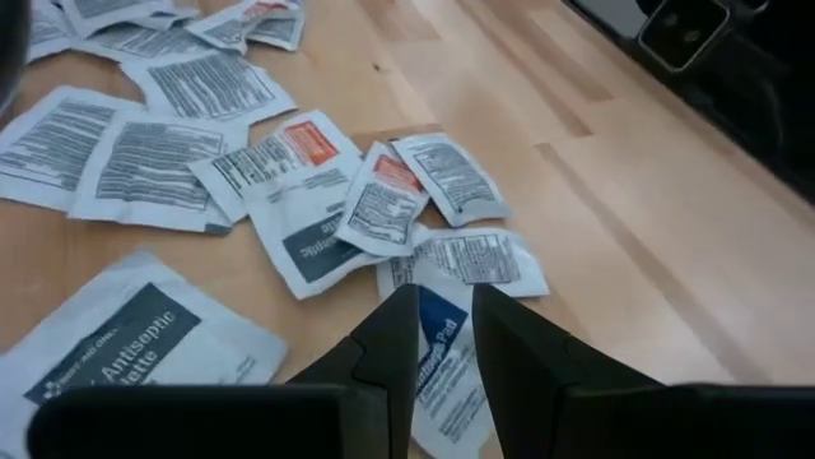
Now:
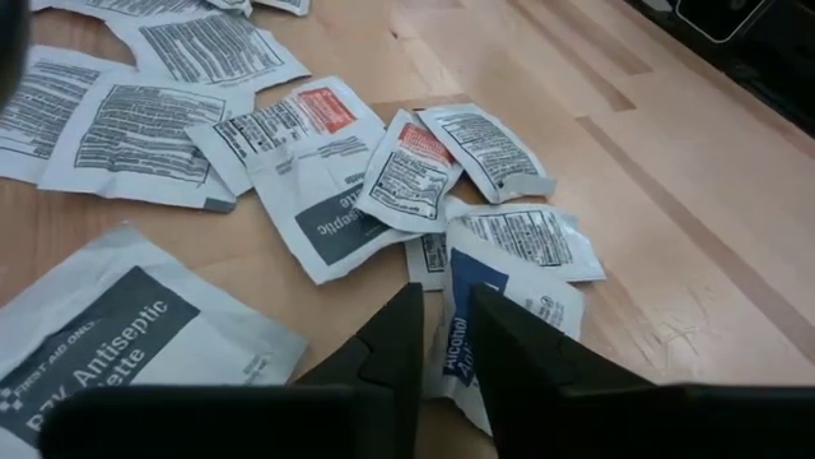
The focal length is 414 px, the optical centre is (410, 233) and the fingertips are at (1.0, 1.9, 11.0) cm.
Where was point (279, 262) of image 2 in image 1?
[268, 279]
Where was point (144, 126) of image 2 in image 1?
[153, 160]
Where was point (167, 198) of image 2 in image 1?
[173, 223]
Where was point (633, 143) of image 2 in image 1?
[587, 168]
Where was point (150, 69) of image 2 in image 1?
[158, 107]
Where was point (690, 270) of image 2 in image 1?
[626, 285]
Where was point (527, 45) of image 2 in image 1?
[497, 73]
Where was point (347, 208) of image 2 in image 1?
[327, 234]
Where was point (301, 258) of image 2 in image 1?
[285, 276]
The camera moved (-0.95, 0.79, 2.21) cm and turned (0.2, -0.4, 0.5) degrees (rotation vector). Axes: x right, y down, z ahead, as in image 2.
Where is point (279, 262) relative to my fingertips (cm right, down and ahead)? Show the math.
Same point in image 1: (268, 279)
Lens distortion: small
Without the rotation = (268, 279) rotated by (-0.2, 0.4, -0.5) degrees = (272, 282)
Disparity in y = 282 − 262 = 20 px
Pixels from centre = 282 − 233 = 49 px
Depth = (focal length × move down − pixels from centre × move ahead) ÷ disparity = (414 × 0.79 − 49 × 2.21) ÷ 20 = (327.06 − 108.29) ÷ 20 = 218.77 ÷ 20 = 10.9 cm
Right of the camera = (x − centre x) × depth ÷ focal length = (279 − 410) × 10.9 ÷ 414 = -3.4 cm
Down from the camera = (y − centre y) × depth ÷ focal length = (262 − 233) × 10.9 ÷ 414 = 0.8 cm
Offset = (right, down, depth) − fingertips = (-3.4, 0.8, 10.9) − (1.0, 1.9, 11.0) = (-4.4, -1.1, -0.1) cm
Would closing now pinch that exact spot? maybe
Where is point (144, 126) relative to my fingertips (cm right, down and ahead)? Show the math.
Same point in image 1: (153, 160)
Lens distortion: small
Without the rotation = (153, 160) rotated by (-0.2, 0.4, -0.5) degrees = (157, 164)
Disparity in y = 164 − 126 = 38 px
Pixels from centre = 164 − 233 = -69 px
Depth = (focal length × move down − pixels from centre × move ahead) ÷ disparity = (414 × 0.79 − (-69) × 2.21) ÷ 38 = (327.06 − (-152.49)) ÷ 38 = 479.55 ÷ 38 = 12.6 cm
Right of the camera = (x − centre x) × depth ÷ focal length = (144 − 410) × 12.6 ÷ 414 = -8.1 cm
Down from the camera = (y − centre y) × depth ÷ focal length = (126 − 233) × 12.6 ÷ 414 = -3.3 cm
Offset = (right, down, depth) − fingertips = (-8.1, -3.3, 12.6) − (1.0, 1.9, 11.0) = (-9.1, -5.2, 1.6) cm
Would closing now pinch that exact spot? no
